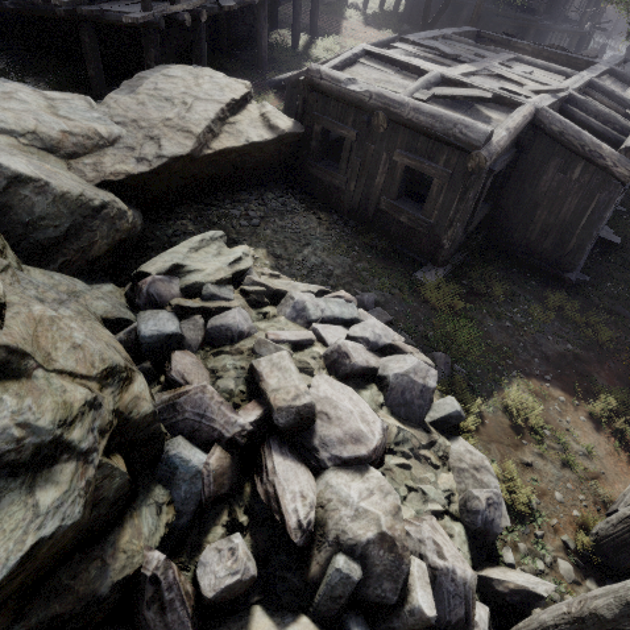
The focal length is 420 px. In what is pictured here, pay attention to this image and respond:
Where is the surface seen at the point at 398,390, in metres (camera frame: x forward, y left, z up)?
(5.96, -1.16, -1.04)

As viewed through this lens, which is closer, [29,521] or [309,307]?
[29,521]

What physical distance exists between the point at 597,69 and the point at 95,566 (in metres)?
16.4

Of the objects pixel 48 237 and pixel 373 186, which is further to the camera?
pixel 373 186

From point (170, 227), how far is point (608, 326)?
9.90 m

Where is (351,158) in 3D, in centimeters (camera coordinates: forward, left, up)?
(978, -85, 370)

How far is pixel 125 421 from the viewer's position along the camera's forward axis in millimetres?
3958

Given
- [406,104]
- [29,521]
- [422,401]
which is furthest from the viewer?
[406,104]

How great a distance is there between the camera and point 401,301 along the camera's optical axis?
8.79 meters

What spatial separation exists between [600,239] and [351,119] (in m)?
7.91

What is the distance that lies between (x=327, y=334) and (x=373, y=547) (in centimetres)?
307

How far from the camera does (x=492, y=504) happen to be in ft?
17.6

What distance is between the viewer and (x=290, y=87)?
1241cm

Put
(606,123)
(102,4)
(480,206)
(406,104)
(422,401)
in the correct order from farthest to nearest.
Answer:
(102,4)
(606,123)
(480,206)
(406,104)
(422,401)

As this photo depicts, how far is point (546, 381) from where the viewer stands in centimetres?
804

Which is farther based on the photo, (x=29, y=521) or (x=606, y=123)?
(x=606, y=123)

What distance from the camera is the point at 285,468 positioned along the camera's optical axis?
468cm

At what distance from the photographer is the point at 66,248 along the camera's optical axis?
6475 millimetres

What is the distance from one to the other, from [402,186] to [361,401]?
5.79 meters

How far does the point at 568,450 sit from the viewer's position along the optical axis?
699 centimetres

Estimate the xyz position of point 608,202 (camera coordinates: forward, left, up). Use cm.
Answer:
(894, -624, 242)

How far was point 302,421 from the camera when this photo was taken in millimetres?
5067

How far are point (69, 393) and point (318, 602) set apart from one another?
3.07 metres
